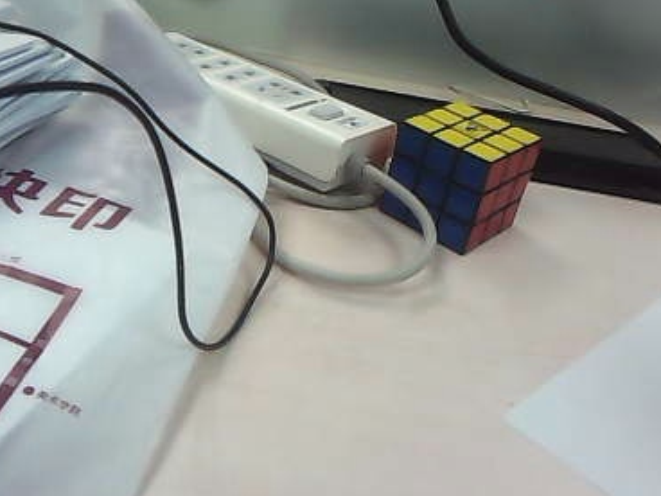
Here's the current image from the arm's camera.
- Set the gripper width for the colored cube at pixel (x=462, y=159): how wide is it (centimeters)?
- I'd estimate 7.4 centimeters.
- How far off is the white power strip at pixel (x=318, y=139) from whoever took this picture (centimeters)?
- That's 44.7 centimeters.
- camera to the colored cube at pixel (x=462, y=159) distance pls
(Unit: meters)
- That's 0.421 meters.
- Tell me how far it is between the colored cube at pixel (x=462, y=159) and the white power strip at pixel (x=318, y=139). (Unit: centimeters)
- Close to 7.8 centimeters.
